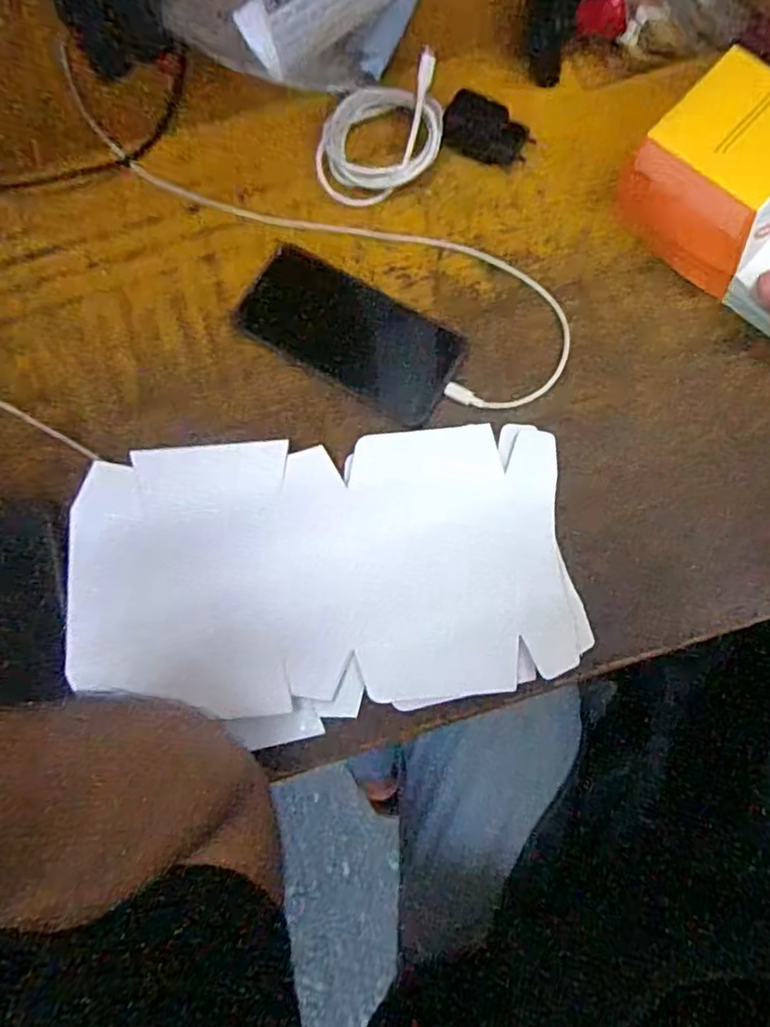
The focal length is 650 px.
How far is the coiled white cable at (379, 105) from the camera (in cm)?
48.6
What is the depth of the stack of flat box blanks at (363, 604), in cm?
42.5
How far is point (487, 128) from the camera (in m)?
0.471
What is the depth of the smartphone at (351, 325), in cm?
47.2
